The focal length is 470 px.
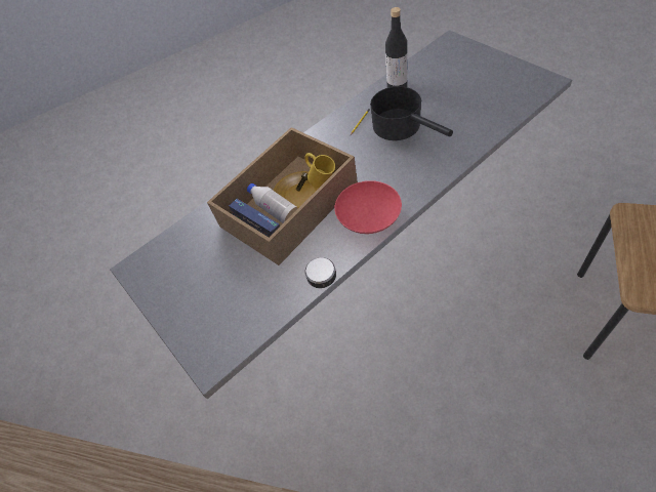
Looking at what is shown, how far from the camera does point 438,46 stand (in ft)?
6.204

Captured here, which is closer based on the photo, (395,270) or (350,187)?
(350,187)

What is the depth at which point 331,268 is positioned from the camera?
4.293ft

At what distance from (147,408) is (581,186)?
7.458 ft

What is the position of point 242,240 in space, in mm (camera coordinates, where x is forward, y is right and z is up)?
(1440, -260, 17)

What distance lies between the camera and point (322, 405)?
6.236 feet

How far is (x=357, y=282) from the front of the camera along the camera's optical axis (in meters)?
2.209

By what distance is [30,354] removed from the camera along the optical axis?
222.9cm

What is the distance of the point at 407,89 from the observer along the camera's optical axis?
1624 millimetres

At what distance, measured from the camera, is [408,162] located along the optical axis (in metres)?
1.547

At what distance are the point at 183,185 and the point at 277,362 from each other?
1273 millimetres

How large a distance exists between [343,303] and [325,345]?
216 millimetres

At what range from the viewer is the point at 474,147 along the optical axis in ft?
5.075

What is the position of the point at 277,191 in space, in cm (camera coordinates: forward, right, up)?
(152.8, -16.4, 17.7)

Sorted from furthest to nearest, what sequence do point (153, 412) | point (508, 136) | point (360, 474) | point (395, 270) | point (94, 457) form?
point (395, 270) > point (153, 412) > point (360, 474) > point (508, 136) > point (94, 457)

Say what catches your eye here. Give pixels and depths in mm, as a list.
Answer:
- bottle (272, 202): 1411 mm
- bowl (368, 207): 1455 mm
- mug (323, 166): 1503 mm
- can (320, 273): 1304 mm

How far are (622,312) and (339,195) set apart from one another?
3.277 ft

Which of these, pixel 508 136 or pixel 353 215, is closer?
pixel 353 215
